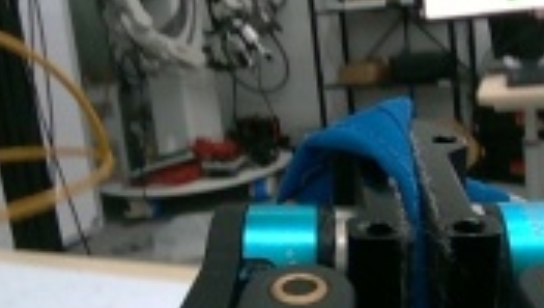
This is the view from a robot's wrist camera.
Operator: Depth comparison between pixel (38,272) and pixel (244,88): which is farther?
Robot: Looks like pixel (244,88).
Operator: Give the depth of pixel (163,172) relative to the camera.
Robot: Looks like 3.24 m.
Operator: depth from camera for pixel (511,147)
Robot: 2.87 m from the camera.
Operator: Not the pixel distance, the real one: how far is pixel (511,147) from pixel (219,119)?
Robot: 1.48 m
